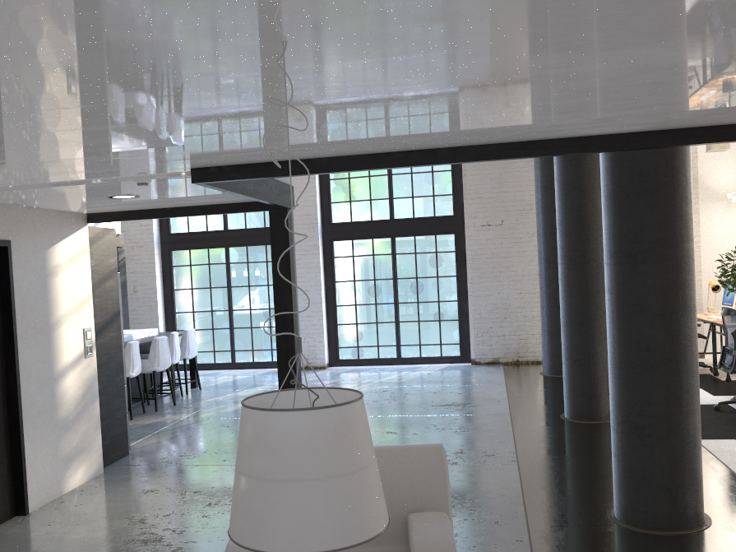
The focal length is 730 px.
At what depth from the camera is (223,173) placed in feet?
13.2

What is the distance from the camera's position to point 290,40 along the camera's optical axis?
6.36 ft

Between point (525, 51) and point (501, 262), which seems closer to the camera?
point (525, 51)

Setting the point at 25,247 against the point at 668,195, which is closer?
the point at 668,195

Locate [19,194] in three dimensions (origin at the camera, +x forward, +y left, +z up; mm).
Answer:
(4786, 2306, 538)

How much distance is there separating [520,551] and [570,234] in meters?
4.05

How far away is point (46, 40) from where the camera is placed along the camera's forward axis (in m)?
1.83

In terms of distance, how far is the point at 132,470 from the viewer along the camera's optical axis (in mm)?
6391

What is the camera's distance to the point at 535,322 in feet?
39.2

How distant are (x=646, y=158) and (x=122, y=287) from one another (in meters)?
8.46

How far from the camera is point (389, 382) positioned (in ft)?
34.9

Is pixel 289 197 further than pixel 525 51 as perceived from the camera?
Yes

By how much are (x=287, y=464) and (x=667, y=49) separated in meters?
1.65

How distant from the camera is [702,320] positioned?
10112mm

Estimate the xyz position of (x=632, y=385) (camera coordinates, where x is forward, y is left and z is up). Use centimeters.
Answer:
(446, -161, -67)

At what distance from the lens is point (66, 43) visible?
1.85 metres

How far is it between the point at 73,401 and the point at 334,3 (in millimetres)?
5154

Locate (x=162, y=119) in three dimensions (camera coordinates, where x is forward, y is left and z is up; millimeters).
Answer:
(2795, 789, 599)

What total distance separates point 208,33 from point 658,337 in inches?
136

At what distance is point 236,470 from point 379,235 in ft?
35.4

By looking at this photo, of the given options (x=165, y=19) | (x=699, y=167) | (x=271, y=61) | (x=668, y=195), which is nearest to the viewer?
(x=165, y=19)

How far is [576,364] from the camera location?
750cm

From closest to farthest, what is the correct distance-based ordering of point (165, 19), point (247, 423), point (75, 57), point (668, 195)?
point (165, 19)
point (247, 423)
point (75, 57)
point (668, 195)
